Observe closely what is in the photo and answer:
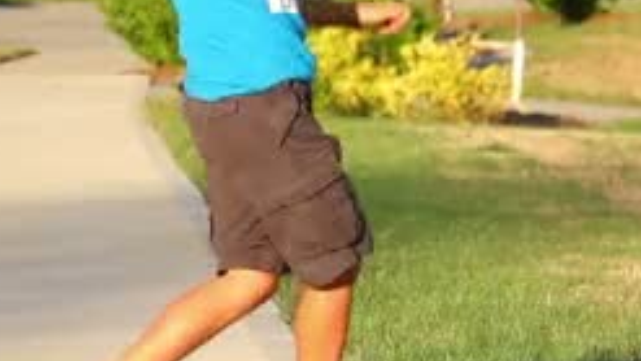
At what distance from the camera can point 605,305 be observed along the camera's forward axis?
12120 millimetres

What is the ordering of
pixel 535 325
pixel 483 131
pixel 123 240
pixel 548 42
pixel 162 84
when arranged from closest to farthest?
pixel 535 325
pixel 123 240
pixel 483 131
pixel 162 84
pixel 548 42

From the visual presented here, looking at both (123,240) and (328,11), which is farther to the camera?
(123,240)

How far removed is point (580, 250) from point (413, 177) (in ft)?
12.6

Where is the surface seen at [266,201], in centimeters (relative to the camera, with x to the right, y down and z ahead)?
(-13, 5, 856)

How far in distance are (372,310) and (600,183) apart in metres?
6.47

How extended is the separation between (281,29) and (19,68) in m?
20.3

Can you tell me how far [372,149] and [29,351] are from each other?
9.28m

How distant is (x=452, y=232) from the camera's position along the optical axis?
14927 mm

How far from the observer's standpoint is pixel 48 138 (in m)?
20.1

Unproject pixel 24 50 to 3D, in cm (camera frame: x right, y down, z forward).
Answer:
(-264, -116, 3202)

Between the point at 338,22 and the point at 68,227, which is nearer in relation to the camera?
the point at 338,22

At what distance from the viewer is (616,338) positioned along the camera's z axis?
36.4 feet

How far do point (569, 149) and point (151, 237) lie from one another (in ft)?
21.7

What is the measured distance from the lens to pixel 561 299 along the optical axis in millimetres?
12231

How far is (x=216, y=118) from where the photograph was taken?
8597 mm

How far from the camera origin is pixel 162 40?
27.5 metres

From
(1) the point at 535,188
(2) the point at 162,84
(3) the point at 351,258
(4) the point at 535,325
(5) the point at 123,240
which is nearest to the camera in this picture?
(3) the point at 351,258

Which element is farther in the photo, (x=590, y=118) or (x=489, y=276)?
(x=590, y=118)

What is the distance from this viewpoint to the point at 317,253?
28.1 ft

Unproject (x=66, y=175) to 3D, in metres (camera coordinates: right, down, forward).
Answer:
(-1.24, -0.03, 17.56)

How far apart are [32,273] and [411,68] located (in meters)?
11.5

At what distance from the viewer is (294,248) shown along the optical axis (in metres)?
8.56
